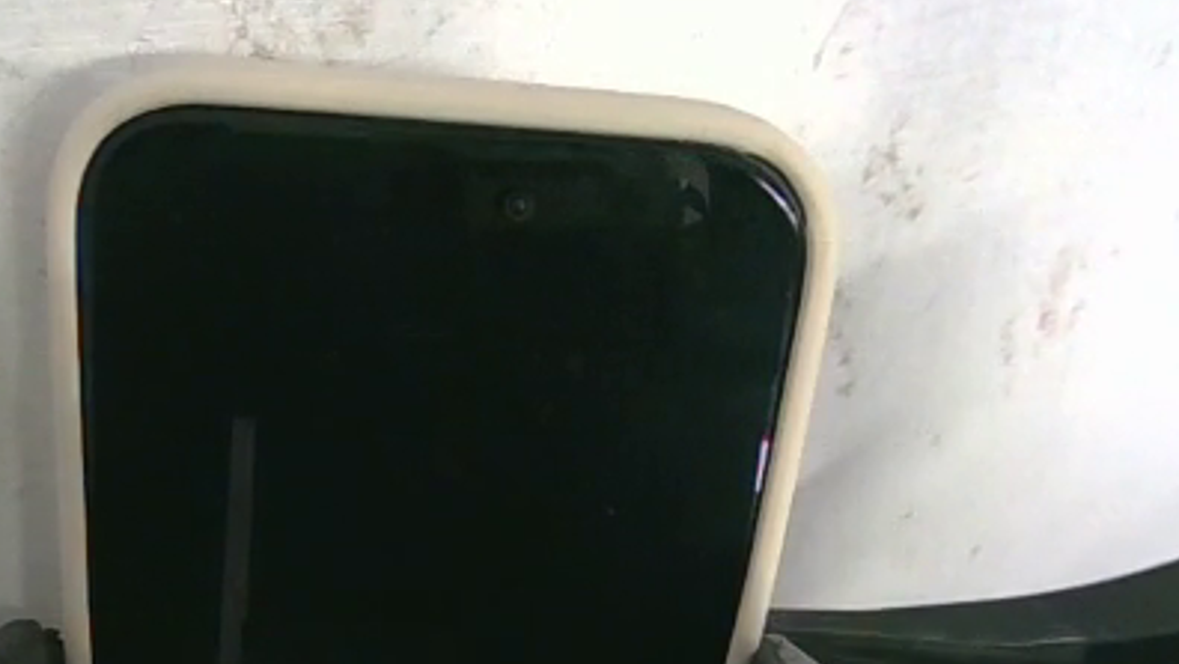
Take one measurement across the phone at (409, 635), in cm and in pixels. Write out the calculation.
True size ≈ 7.4 cm
Opposite edges: (69, 635), (757, 635)
Apparent size = 757 − 69 = 688 px
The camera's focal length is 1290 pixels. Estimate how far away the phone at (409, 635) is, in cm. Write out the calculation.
Depth = focal length × true size ÷ apparent size = 1290 × 7.4 ÷ 688 = 13.9 cm
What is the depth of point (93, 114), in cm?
11.8
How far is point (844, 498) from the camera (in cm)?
28.8
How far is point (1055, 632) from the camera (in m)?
0.205
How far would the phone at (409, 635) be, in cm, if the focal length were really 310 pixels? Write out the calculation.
Depth = focal length × true size ÷ apparent size = 310 × 7.4 ÷ 688 = 3.3 cm
